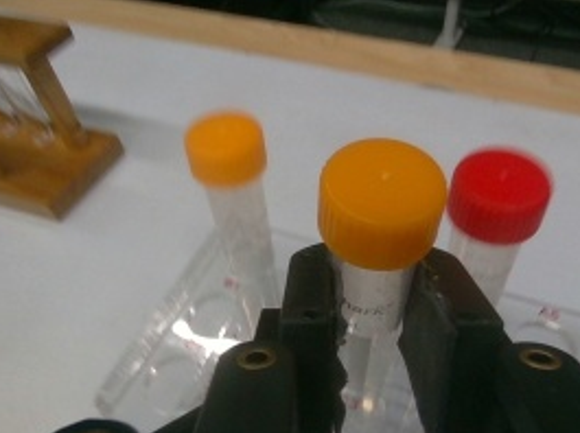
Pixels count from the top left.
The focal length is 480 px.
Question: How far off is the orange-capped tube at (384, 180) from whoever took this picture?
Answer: About 6.7 centimetres.

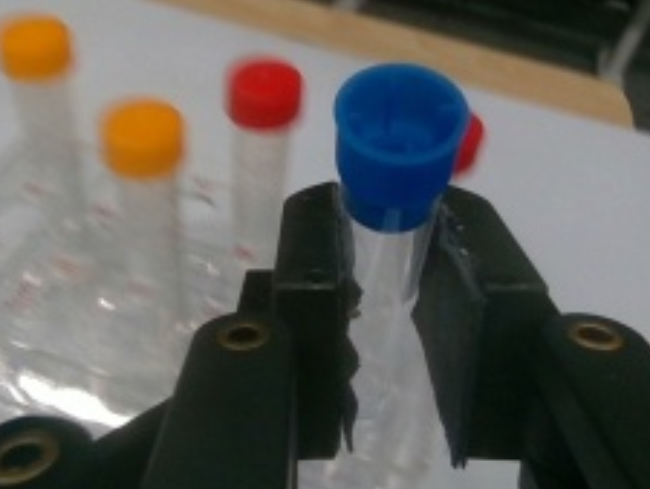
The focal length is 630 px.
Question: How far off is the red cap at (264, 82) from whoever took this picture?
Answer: About 16.3 centimetres.

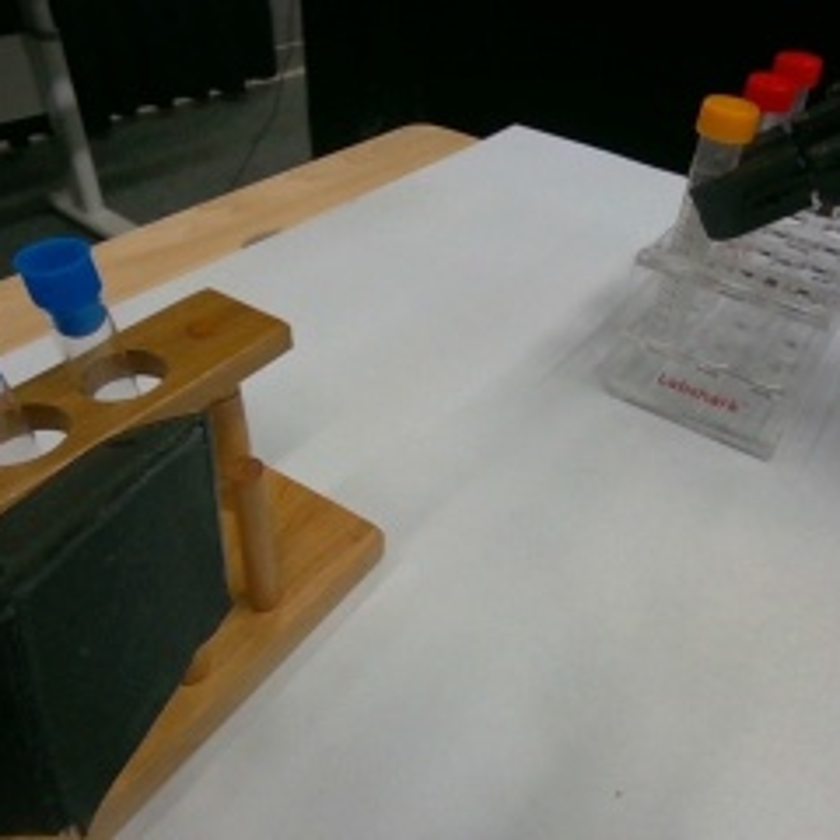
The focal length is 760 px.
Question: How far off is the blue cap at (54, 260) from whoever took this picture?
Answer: About 17.9 centimetres.

